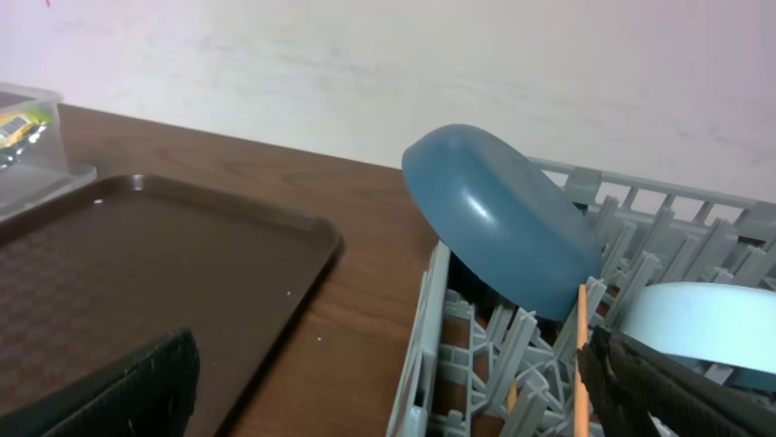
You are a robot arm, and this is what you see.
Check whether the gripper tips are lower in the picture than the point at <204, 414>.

no

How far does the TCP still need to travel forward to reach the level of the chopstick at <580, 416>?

about 7.8 cm

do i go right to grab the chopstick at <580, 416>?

yes

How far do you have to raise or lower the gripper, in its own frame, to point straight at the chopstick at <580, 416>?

down 11.7 cm

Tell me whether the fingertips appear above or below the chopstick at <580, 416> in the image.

above

